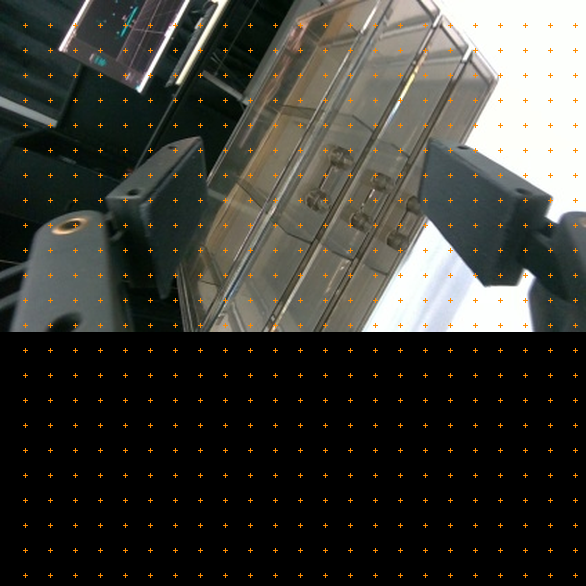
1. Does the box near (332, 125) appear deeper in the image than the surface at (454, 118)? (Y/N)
N
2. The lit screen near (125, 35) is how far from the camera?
1.313 m
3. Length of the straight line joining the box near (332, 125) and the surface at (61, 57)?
1.794 m
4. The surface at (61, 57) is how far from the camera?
1.443 m
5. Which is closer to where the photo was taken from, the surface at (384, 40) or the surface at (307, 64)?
the surface at (384, 40)
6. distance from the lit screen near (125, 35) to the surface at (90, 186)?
0.708 m
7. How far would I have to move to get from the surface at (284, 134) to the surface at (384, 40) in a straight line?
0.138 m
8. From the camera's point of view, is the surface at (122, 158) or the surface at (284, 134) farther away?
the surface at (122, 158)
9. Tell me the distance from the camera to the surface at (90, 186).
1.027 m
